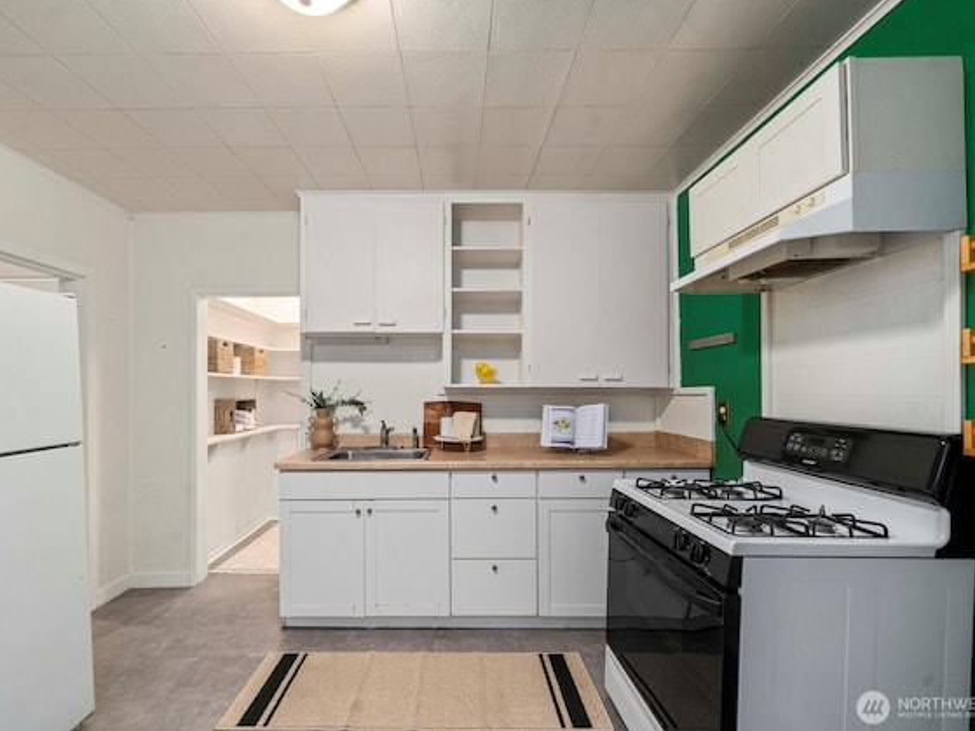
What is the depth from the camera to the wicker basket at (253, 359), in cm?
468.4
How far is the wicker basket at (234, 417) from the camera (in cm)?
417.6
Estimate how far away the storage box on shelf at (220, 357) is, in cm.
395.3
